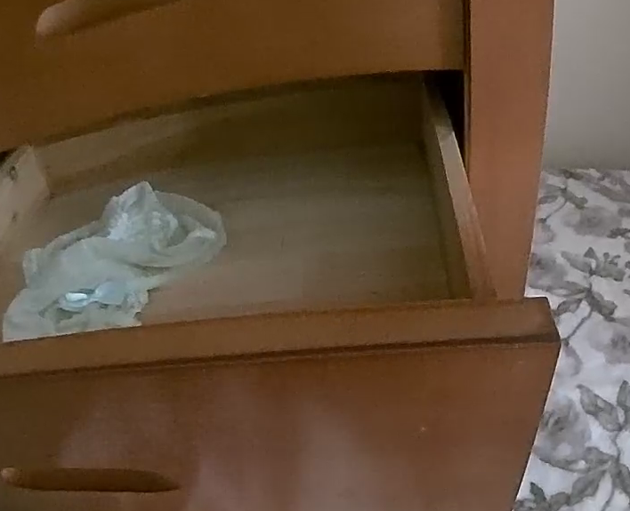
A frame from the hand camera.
Depth of the point at (98, 485) from the viewer? Reply in plain English.
=> I'd estimate 21.7 centimetres.
Depth to the point at (313, 144), please. Reply in plain English.
=> Maybe 43.9 centimetres.
How far does the camera sit from the point at (347, 497)? Reply in plain English.
=> The camera is 20.3 centimetres from the point at (347, 497).
